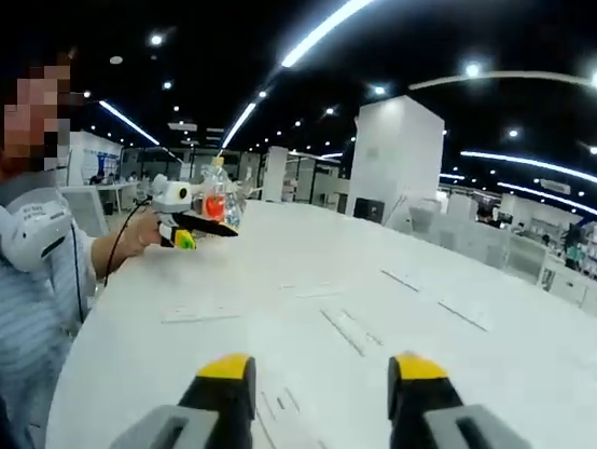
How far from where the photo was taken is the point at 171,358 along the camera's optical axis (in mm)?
176

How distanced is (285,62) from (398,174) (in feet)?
6.720

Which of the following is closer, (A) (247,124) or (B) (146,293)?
(B) (146,293)

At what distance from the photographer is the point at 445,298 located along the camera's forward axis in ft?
1.237

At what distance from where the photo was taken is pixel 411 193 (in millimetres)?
2855

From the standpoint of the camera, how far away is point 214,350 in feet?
0.670

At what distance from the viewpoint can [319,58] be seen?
2.529 meters

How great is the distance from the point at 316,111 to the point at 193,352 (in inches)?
188.70

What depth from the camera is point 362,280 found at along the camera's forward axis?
450mm

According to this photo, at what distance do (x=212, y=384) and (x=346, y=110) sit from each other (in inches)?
181.49

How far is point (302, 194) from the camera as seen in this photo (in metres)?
5.705

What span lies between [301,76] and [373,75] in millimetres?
1111

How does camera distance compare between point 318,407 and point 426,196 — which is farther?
point 426,196

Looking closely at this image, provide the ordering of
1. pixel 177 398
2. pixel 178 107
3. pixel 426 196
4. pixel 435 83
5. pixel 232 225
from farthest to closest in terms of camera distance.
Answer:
1. pixel 178 107
2. pixel 426 196
3. pixel 435 83
4. pixel 232 225
5. pixel 177 398

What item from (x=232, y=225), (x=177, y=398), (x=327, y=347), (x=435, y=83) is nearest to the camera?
(x=177, y=398)

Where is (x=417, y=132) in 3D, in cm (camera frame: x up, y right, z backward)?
(135.5, 163.0, -270.5)

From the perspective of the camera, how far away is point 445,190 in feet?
15.729

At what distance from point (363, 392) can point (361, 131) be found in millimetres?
3696

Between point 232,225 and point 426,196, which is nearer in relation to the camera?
point 232,225

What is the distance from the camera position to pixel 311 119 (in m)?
4.647

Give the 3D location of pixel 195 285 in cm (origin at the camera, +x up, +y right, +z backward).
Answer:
(-9.7, -17.5, -34.4)

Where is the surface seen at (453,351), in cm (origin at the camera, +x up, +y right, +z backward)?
(-16.4, 20.4, -21.4)

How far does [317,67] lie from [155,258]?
3365 millimetres
